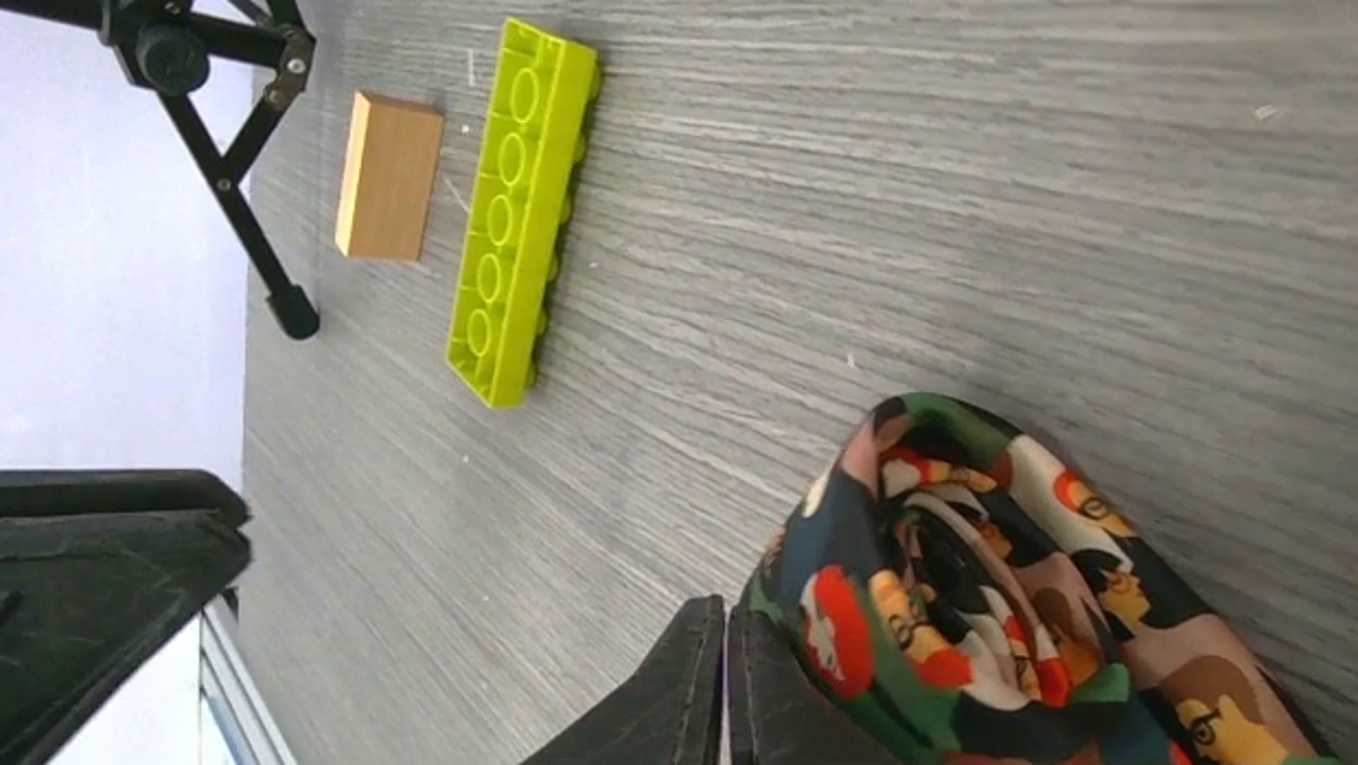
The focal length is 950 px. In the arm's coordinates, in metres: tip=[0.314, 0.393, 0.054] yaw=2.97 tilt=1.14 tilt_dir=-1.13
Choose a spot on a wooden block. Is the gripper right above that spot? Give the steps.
Wooden block: at (395, 132)
Going straight down, the gripper lands at: (896, 603)
Gap right in the image ≈ -0.184 m
Gap up in the image ≈ 0.130 m
Image right, in the arm's axes = (cos(yaw), sin(yaw)) = (cos(2.97), sin(2.97)) = (-0.985, 0.171)
Image up, in the arm's axes = (-sin(yaw), cos(yaw)) = (-0.171, -0.985)
Move = gap right · image right + gap up · image up = -0.184 · (-0.985, 0.171) + 0.130 · (-0.171, -0.985) = (0.159, -0.160) m
Target = tip + move = (0.314, 0.393) + (0.159, -0.160) = (0.473, 0.233) m
Length of the move = √(0.159² + (-0.160)²) = 0.226 m
Lined up (within 0.02 m)? 0.226 ≥ 0.02, so no
